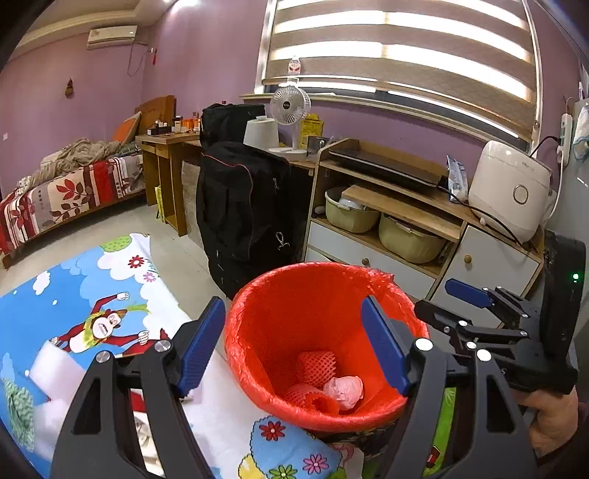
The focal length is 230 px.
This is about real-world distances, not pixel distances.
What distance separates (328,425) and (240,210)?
70.6cm

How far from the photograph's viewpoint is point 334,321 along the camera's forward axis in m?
0.406

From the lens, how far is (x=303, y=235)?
2.904ft

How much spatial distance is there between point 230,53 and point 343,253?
151.3 cm

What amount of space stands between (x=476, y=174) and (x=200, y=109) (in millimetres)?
1870

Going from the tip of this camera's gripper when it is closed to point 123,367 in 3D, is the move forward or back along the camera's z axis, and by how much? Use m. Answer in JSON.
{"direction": "back", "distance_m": 0.072}

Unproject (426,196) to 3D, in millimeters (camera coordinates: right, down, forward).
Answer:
(373, -127, 549)

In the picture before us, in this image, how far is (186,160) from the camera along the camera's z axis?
1.254 m

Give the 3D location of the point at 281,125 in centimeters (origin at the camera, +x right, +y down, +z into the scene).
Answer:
(-5.7, -56.8, 100.5)

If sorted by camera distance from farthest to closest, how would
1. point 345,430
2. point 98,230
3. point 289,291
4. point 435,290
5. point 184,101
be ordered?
point 184,101
point 98,230
point 435,290
point 289,291
point 345,430

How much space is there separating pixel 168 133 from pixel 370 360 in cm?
185.1

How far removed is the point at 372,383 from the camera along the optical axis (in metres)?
0.344

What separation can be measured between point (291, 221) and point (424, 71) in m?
0.861

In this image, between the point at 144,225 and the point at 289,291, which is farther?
the point at 144,225

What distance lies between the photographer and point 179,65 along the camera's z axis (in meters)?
1.503

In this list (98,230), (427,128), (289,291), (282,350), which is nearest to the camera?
(289,291)

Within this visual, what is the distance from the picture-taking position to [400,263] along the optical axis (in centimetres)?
64.6

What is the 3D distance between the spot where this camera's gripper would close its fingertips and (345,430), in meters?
0.148

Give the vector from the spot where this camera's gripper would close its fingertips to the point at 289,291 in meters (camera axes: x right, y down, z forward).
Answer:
(-0.006, 0.043, 0.225)

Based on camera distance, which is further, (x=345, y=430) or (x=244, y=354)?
(x=244, y=354)

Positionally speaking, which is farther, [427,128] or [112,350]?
[427,128]

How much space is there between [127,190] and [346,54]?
6.813 feet

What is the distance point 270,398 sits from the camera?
172mm

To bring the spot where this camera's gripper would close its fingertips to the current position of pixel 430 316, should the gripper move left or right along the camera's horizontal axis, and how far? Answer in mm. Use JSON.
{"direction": "right", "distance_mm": 112}

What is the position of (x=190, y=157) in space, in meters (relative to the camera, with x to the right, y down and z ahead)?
(-0.668, -0.549, 1.298)

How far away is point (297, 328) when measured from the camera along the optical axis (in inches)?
15.67

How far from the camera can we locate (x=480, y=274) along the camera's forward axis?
1.518 feet
